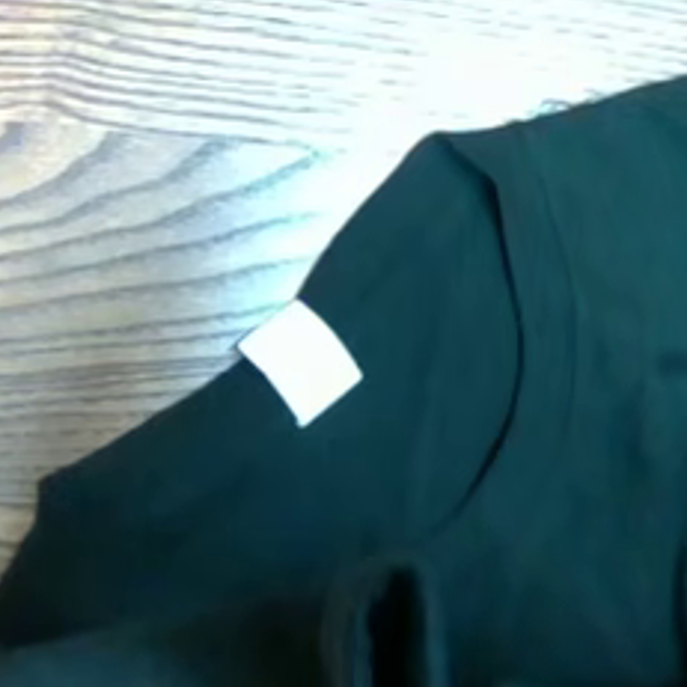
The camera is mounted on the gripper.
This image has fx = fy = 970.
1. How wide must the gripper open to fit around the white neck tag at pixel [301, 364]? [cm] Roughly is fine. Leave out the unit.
3
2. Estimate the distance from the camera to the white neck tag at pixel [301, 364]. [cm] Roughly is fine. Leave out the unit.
32
